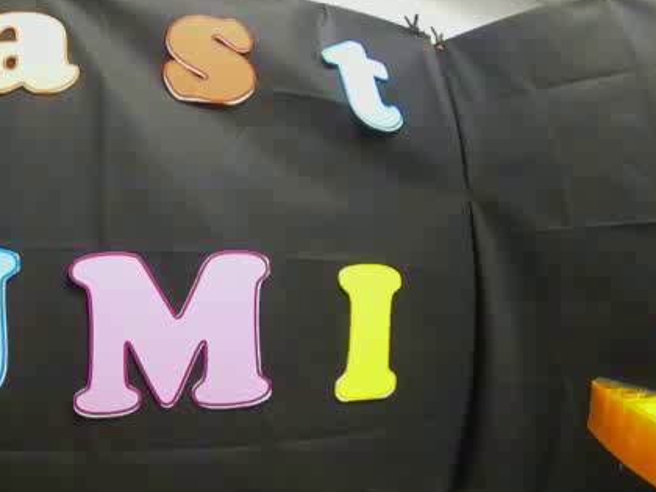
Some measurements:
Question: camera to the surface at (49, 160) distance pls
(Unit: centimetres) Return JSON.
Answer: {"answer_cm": 75.5}

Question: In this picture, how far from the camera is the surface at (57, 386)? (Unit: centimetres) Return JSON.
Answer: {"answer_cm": 67.9}

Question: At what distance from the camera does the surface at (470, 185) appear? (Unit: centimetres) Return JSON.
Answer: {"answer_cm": 124.4}

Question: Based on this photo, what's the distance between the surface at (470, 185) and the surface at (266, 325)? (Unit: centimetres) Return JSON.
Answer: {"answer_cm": 69.3}

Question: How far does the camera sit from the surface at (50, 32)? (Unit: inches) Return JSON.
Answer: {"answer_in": 32.1}

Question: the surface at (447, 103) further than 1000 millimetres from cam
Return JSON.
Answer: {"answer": true}

